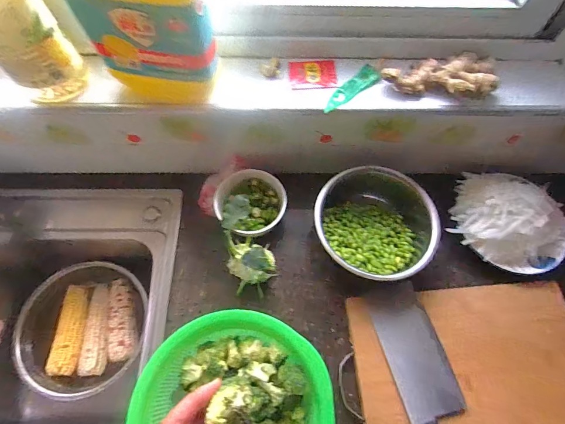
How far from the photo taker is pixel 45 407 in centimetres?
58.4

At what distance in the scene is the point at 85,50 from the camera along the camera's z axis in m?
0.47

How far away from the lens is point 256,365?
0.42 meters

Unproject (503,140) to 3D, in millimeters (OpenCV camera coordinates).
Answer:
(345, -112, 510)

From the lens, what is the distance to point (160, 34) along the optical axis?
1.156 feet

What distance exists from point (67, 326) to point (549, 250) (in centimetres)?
84.1

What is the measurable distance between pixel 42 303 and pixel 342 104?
2.085 feet

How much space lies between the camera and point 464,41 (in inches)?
19.22

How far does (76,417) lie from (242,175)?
54.8cm

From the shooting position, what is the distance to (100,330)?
617 mm

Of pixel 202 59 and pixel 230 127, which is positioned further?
pixel 230 127

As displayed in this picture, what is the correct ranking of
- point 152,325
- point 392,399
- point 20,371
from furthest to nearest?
point 20,371 → point 152,325 → point 392,399

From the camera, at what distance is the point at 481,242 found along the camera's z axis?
518 mm

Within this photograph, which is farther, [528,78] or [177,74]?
[528,78]

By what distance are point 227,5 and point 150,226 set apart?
36.0 cm

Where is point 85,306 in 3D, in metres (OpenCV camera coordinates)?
(-0.384, 0.184, 0.633)

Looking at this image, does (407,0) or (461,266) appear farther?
(461,266)

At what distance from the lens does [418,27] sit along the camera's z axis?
46.5 centimetres

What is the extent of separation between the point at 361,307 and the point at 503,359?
212 millimetres

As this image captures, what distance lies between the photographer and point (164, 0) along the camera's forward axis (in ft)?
1.03

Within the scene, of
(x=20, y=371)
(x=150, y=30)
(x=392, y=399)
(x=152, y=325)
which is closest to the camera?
(x=150, y=30)

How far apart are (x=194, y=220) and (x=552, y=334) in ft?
1.93

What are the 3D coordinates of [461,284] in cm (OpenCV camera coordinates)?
(29.6, 12.0, 53.9)
